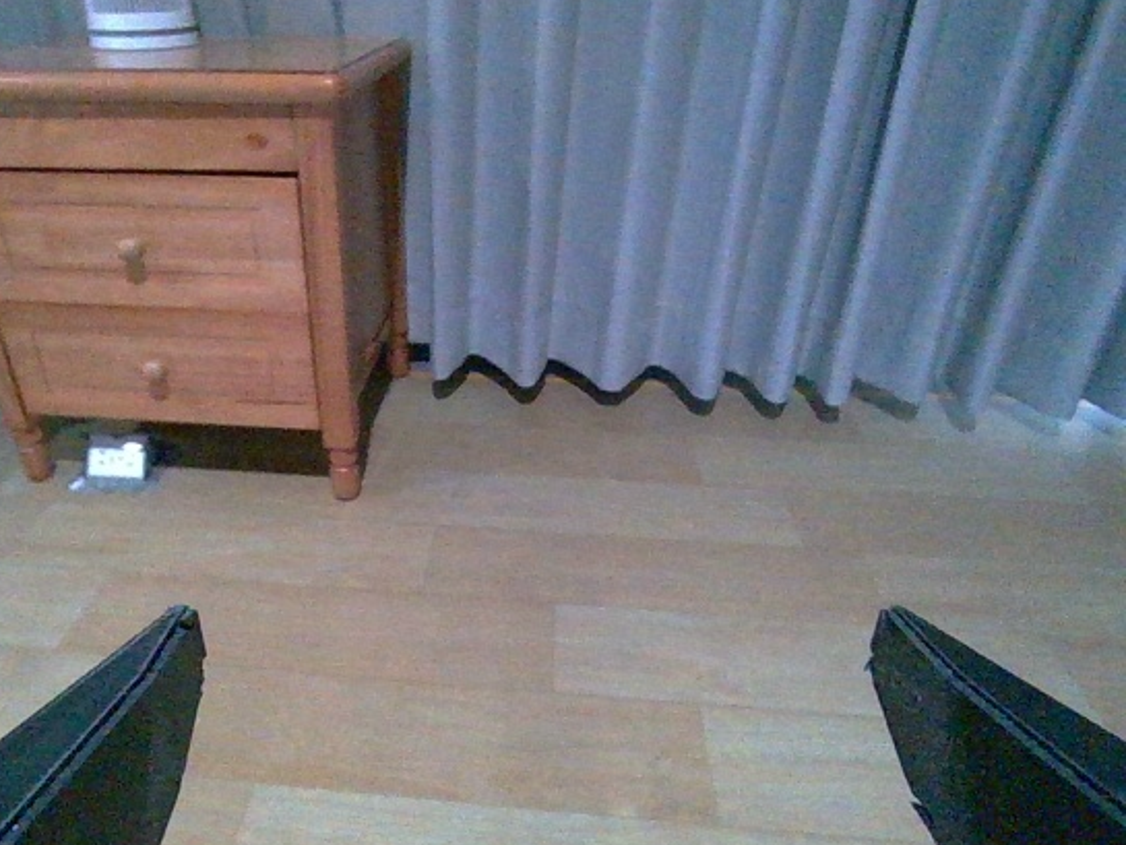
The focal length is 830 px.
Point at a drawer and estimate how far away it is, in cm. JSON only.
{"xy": [108, 238], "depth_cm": 86.6}
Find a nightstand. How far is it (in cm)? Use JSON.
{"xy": [168, 222], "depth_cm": 85.0}
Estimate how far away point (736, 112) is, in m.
0.99
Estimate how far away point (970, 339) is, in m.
1.12
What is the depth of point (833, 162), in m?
0.98
